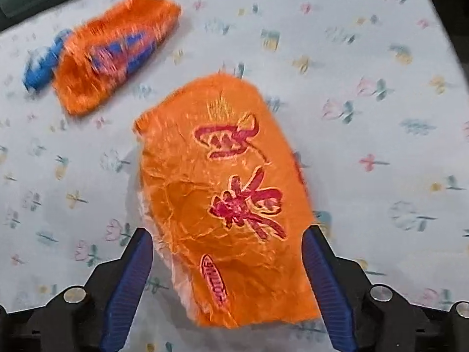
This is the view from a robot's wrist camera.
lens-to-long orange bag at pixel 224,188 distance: 6 inches.
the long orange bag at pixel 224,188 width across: 3 inches.
